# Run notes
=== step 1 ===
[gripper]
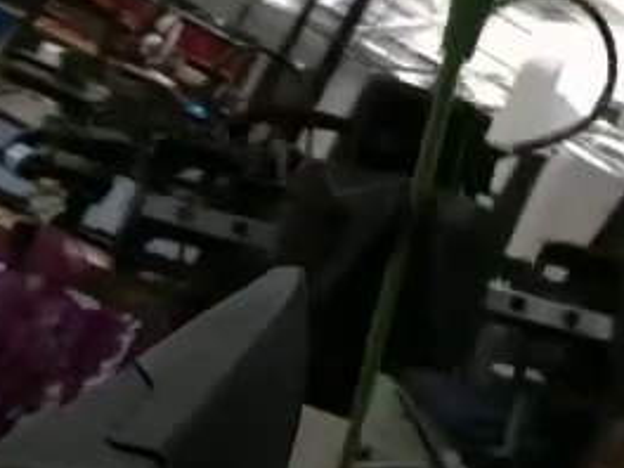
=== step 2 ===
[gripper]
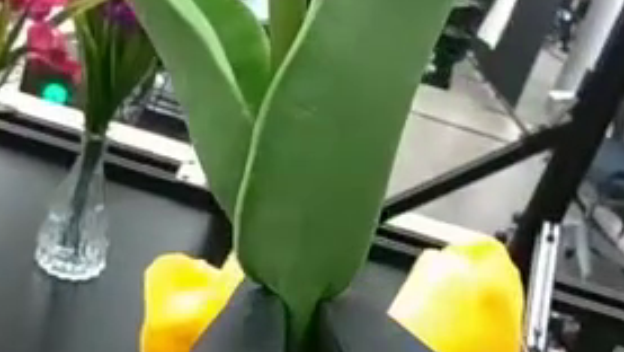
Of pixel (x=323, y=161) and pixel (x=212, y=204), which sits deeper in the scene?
Pixel (x=212, y=204) lies farther out.
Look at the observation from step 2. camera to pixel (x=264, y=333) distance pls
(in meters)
Pixel (x=264, y=333) sits about 0.083 m away.
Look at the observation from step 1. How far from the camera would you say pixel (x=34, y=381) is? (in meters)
0.377 m.
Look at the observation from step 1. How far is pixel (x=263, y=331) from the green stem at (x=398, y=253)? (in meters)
About 0.119 m apart.
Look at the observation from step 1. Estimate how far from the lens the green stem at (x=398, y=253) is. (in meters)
Roughly 0.199 m from the viewpoint.
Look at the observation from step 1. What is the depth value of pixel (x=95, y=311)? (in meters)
Depth: 0.398 m.
